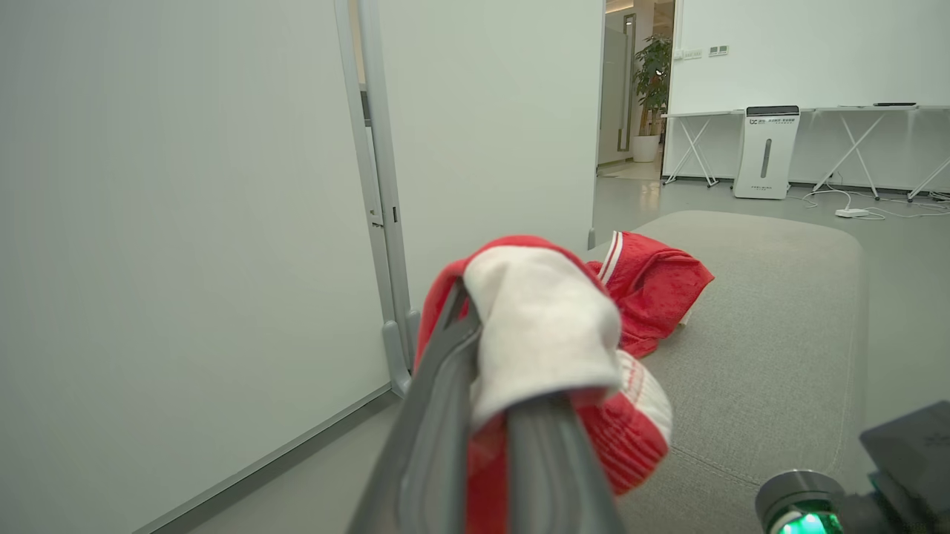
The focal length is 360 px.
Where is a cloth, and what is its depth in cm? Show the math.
Pixel: (654, 279)
Opposite edges: (605, 258), (682, 322)
Span in the image = √((682 - 605)² + (322 - 258)²) = 100 px
Physical span ≈ 12.2 cm
Distance from the camera = focal length × physical span / span in the image = 360 × 12.2 / 100 = 43.9 cm
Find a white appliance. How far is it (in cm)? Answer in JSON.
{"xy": [770, 124], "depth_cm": 281.3}
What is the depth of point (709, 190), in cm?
339.9
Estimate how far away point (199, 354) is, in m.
0.581
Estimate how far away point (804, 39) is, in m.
2.715
